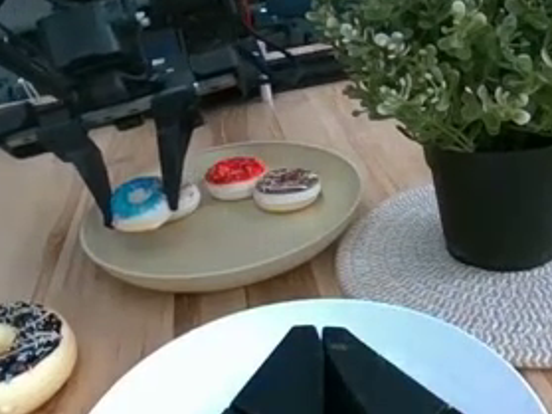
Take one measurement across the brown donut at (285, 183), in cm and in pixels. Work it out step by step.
True size ≈ 5.0 cm
Opposite edges: (254, 191), (321, 191)
Size in the image = 321 - 254 = 67 px
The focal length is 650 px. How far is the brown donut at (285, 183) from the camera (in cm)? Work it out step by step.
Distance = focal length · true size / size in the image = 650 · 5.0 / 67 = 48.5 cm
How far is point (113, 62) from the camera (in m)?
0.425
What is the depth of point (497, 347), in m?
0.309
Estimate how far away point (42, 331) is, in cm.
34.3
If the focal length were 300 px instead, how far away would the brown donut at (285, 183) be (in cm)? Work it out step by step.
Distance = focal length · true size / size in the image = 300 · 5.0 / 67 = 22.4 cm
